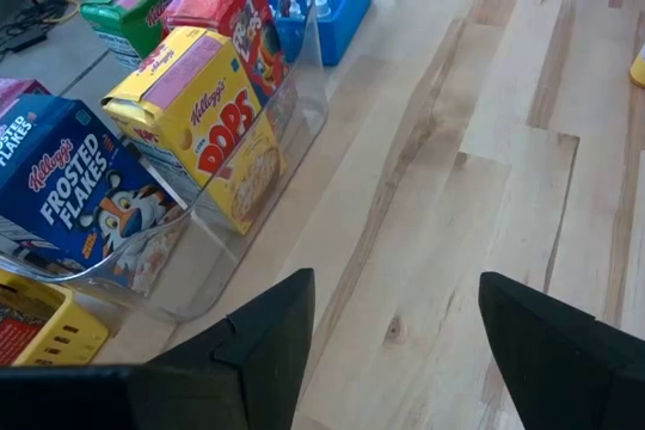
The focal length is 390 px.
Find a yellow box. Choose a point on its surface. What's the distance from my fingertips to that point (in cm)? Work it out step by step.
Where the fingertips would meet: pixel (399, 286), depth ≈ 11.0 cm
Yellow box: pixel (183, 106), depth ≈ 20.7 cm
Forward = object depth − fingertip depth = 20.7 − 11.0 = 9.7 cm
Right of the fingertips ≈ -10.7 cm
Down from the fingertips ≈ -7.9 cm
Distance = √(forward² + right² + down²) = √(9.7² + (-10.7)² + (-7.9)²) = 16.5 cm
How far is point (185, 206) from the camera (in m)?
0.303
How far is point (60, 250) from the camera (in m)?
0.212
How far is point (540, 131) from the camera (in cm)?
31.6
